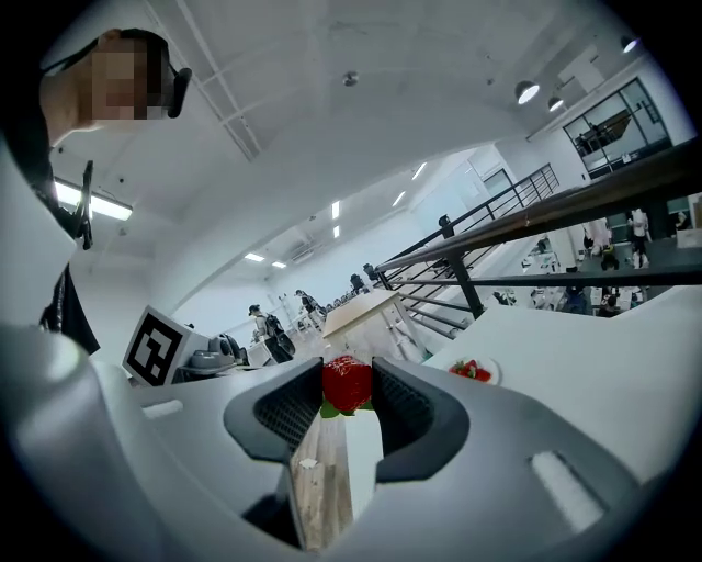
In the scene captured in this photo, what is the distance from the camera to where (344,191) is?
2.229 m

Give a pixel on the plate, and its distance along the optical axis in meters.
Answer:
(489, 373), 0.257 meters

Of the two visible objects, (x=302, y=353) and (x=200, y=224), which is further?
(x=302, y=353)

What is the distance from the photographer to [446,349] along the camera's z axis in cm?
43.6

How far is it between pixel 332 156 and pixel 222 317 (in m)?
4.423

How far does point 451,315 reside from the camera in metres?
2.061

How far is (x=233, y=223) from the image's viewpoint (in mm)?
2055

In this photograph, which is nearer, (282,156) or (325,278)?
(282,156)

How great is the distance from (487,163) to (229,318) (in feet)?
29.029

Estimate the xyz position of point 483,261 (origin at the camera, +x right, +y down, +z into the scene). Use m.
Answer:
(2.428, -0.317, 2.522)

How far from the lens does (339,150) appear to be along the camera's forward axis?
214.8cm

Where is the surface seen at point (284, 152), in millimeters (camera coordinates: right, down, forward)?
(-978, -1925, 2050)

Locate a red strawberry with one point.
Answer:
[347,382]

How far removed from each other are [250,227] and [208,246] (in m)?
0.746

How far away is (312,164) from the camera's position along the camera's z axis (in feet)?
6.976

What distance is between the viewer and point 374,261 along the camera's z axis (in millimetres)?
5874

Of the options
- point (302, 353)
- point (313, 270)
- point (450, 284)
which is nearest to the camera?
point (450, 284)

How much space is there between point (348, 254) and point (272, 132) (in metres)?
4.289

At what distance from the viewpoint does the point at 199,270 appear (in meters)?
2.003
